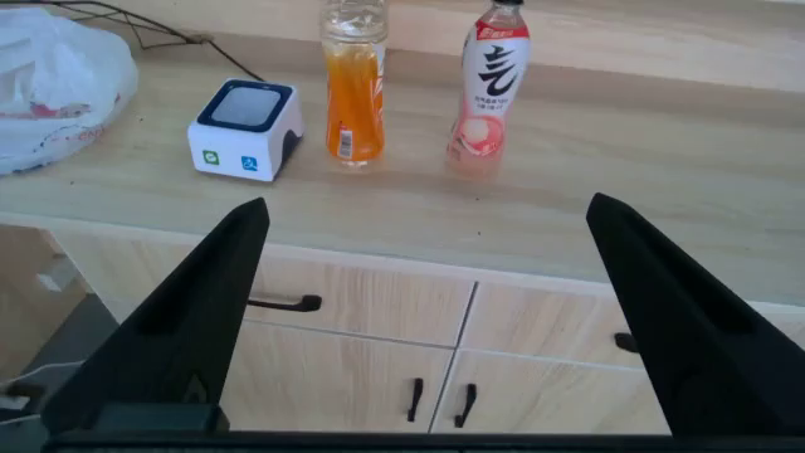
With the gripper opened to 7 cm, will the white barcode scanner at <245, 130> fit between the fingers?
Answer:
No.
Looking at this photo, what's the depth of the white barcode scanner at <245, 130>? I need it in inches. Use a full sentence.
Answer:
In this image, the depth of the white barcode scanner at <245, 130> is roughly 17.4 in.
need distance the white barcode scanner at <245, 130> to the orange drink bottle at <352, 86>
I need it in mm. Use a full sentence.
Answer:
The actual distance between the white barcode scanner at <245, 130> and the orange drink bottle at <352, 86> is close to 126 mm.
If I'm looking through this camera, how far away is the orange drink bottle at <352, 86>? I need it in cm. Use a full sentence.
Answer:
In this image, the depth of the orange drink bottle at <352, 86> is roughly 42.2 cm.
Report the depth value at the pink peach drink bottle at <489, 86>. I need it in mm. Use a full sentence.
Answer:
The camera is separated from the pink peach drink bottle at <489, 86> by 413 mm.
